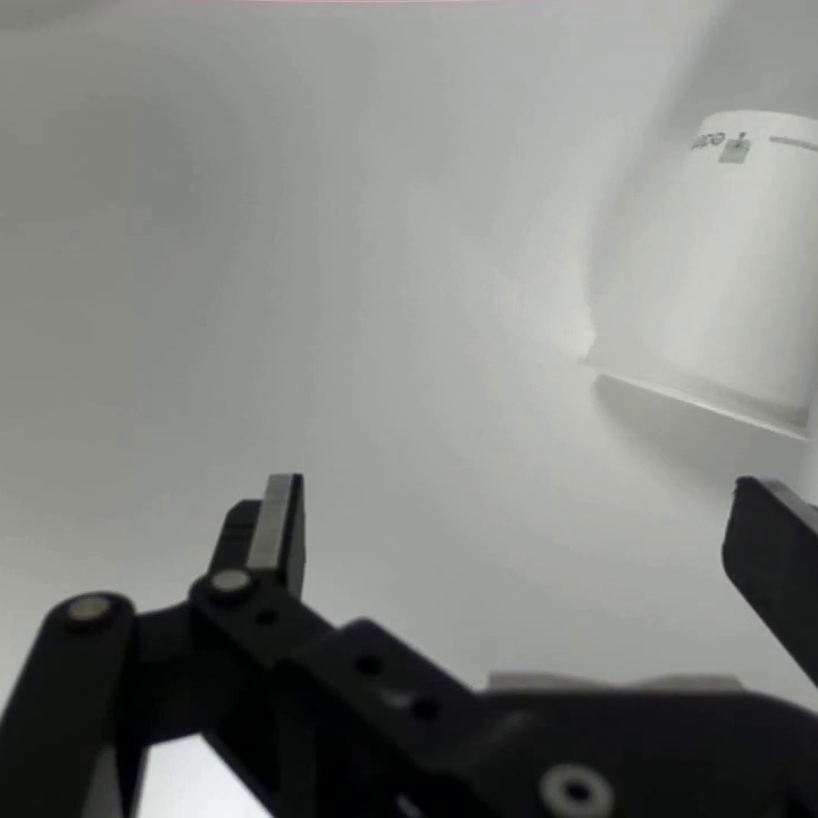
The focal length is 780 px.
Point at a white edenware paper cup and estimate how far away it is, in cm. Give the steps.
Position in the image: (716, 319)
Opposite edges: (693, 403), (778, 113)
Apparent size = √((778 − 693)² + (403 − 113)²) = 302 px
Physical size ≈ 8.9 cm
Depth = focal length × physical size / apparent size = 780 × 8.9 / 302 = 23.0 cm
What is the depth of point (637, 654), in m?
0.34
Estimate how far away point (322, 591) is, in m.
0.34
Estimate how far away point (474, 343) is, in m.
0.30
